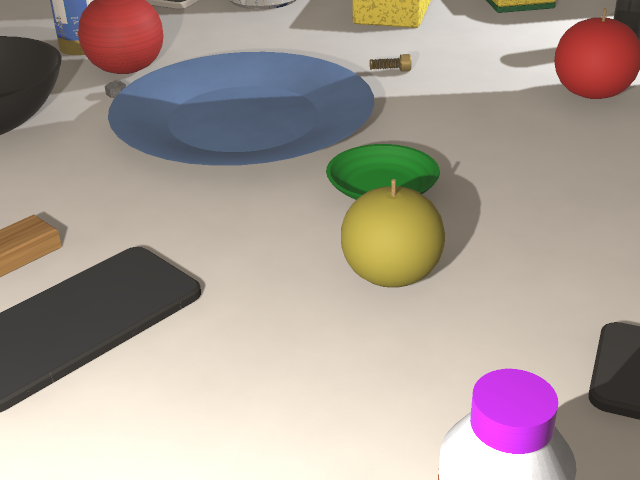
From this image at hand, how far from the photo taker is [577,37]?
2.393 ft

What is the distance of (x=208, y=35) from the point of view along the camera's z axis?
91.0cm

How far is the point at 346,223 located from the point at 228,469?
0.167 meters

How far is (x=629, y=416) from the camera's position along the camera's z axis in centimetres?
44.8

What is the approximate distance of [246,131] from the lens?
719mm

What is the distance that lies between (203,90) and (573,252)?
0.366 metres

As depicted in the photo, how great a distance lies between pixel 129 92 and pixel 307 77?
15.4 centimetres

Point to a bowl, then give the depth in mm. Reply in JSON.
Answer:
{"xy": [381, 168], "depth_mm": 662}

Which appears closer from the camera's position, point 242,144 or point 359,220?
point 359,220

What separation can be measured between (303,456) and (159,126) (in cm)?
37.1

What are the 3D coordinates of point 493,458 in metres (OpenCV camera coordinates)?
(0.061, 0.077, 0.317)

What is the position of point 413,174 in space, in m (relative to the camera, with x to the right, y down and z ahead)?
(0.068, -0.048, 0.652)

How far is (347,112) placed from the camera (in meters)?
0.723

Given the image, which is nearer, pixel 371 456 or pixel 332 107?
pixel 371 456

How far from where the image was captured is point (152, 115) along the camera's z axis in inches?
29.03

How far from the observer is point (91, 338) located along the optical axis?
0.501 meters

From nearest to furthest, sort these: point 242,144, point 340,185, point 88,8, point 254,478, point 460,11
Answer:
point 254,478, point 340,185, point 242,144, point 88,8, point 460,11

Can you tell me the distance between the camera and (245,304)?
1.759 ft
